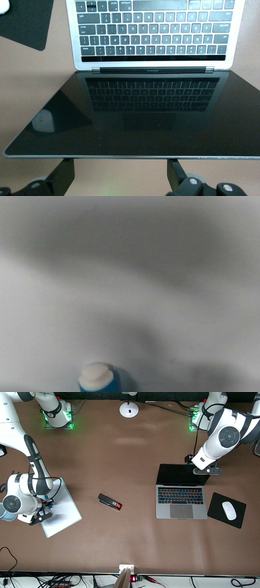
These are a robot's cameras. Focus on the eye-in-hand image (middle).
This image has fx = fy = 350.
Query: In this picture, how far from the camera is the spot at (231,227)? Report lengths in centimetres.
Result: 13.4 centimetres.
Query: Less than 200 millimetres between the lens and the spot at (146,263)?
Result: Yes.
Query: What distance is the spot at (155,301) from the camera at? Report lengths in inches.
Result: 5.7 inches.
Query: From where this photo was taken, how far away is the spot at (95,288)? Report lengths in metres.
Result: 0.145 metres.
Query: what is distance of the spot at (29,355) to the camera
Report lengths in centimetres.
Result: 15.7 centimetres.
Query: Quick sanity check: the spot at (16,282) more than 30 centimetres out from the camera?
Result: No.
